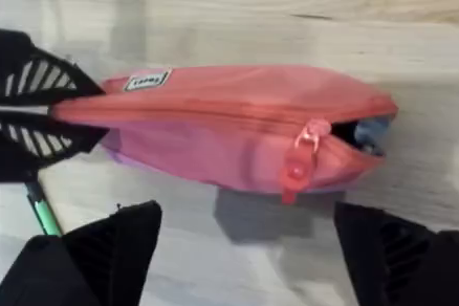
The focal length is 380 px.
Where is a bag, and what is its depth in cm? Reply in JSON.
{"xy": [264, 129], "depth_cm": 21.9}
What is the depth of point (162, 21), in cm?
31.7
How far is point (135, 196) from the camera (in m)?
0.344
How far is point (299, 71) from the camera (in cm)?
25.1
